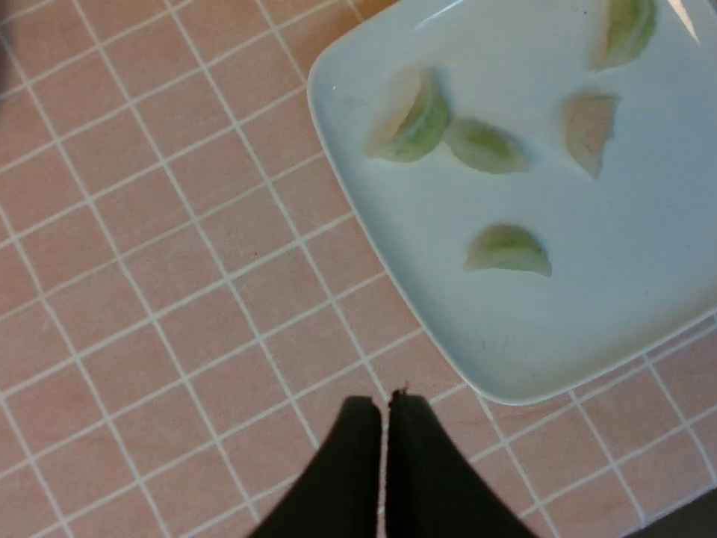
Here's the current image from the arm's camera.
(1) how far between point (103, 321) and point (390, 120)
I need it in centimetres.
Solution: 20.0 cm
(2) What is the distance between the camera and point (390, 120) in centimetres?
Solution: 39.1 cm
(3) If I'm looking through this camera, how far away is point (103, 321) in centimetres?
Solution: 38.7 cm
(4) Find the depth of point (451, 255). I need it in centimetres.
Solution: 38.5 cm
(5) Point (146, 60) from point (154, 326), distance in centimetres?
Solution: 15.6 cm
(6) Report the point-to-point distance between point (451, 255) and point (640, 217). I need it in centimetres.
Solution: 11.2 cm
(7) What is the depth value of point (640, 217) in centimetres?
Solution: 38.9 cm
